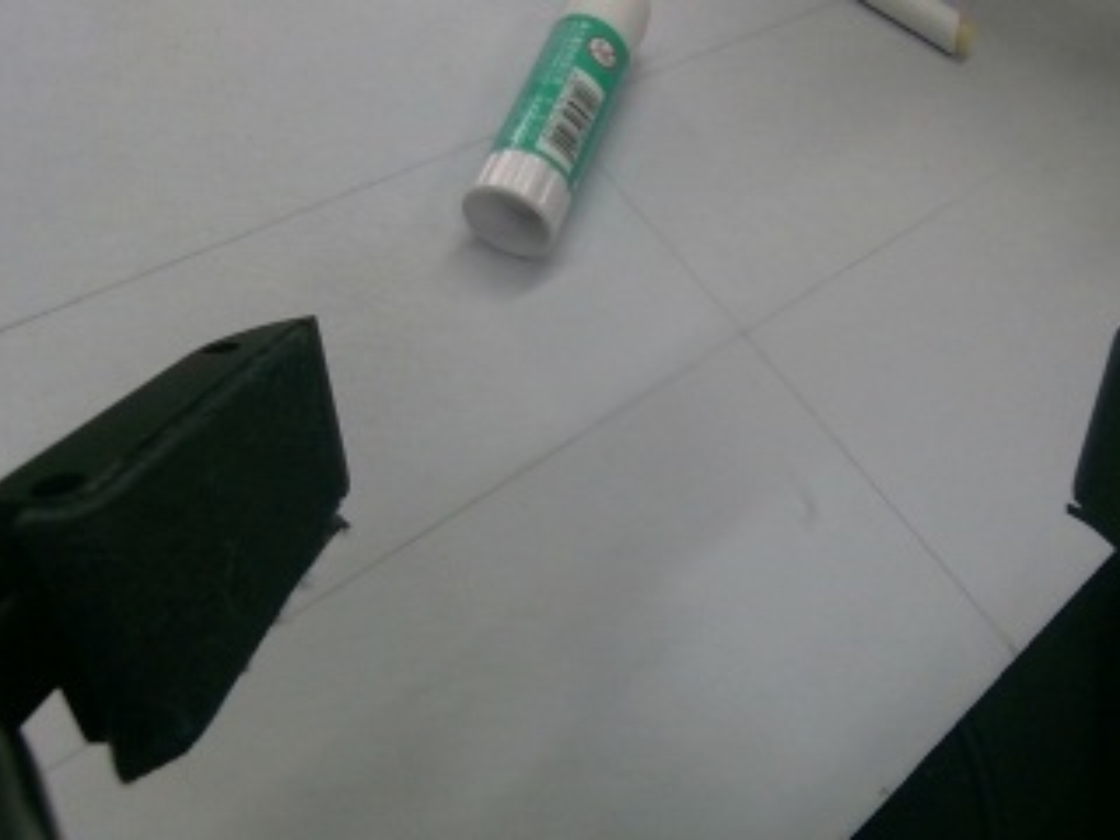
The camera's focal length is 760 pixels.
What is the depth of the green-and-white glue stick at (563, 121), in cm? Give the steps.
Physical span ≈ 2.4 cm
Edges: (515, 101), (599, 136)
Span in pixels = √((599 − 515)² + (136 − 101)²) = 91 px
Distance = focal length × physical span ÷ span in pixels = 760 × 2.4 ÷ 91 = 20.0 cm
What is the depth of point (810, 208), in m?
0.236
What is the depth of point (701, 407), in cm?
19.8
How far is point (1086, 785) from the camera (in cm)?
17.7
